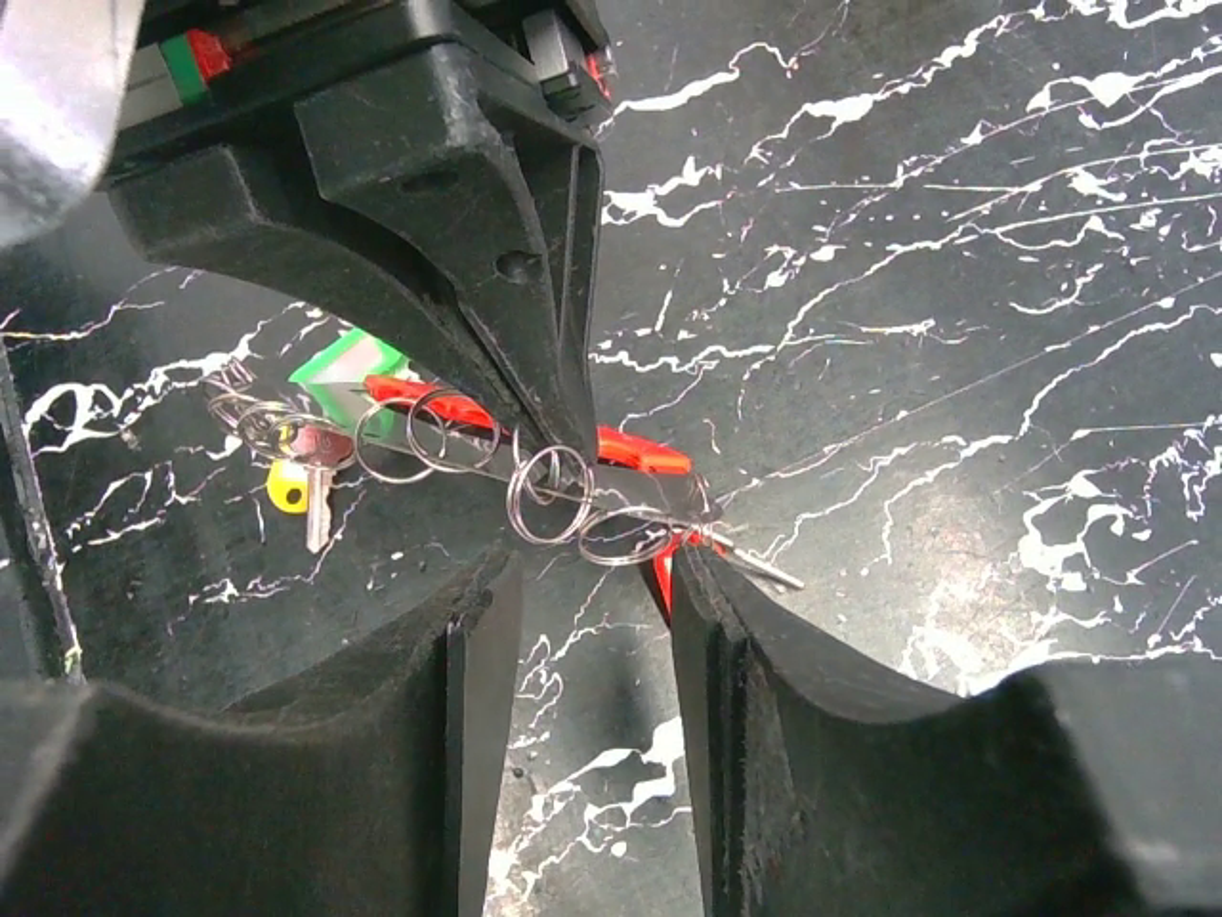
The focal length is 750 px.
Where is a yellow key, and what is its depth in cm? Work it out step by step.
Position in the image: (287, 478)
Opposite edges: (287, 461), (287, 512)
Apparent span = 512 − 461 = 51 px
Real span ≈ 1.8 cm
Depth = focal length × real span ÷ apparent span = 750 × 1.8 ÷ 51 = 26.5 cm
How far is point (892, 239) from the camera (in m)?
0.288
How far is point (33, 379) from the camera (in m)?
0.285
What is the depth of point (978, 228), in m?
0.288
